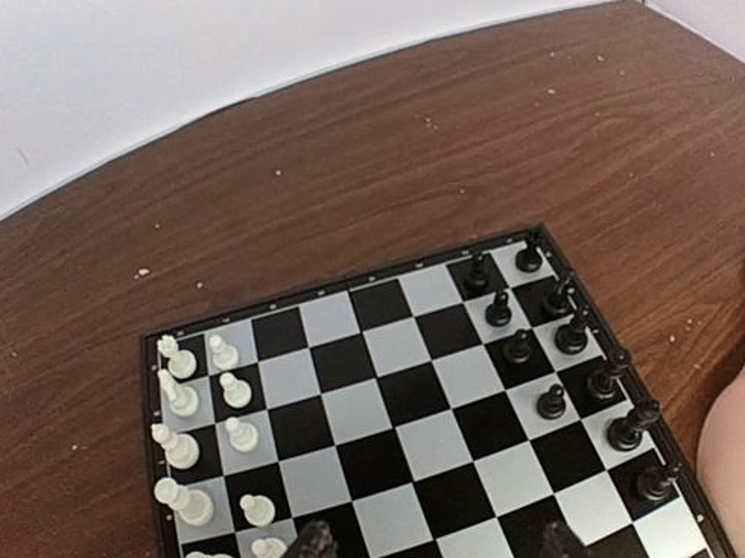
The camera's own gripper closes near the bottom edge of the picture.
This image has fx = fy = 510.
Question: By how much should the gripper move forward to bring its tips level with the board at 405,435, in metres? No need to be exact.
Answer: 0.14

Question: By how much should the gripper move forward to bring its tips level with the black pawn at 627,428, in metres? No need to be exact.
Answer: 0.13

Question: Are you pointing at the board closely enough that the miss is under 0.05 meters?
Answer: No.

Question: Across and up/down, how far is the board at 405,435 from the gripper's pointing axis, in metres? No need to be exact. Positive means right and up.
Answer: (-0.02, -0.09)

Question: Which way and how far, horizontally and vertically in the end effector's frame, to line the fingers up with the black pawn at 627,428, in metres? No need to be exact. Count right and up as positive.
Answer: (+0.10, -0.09)

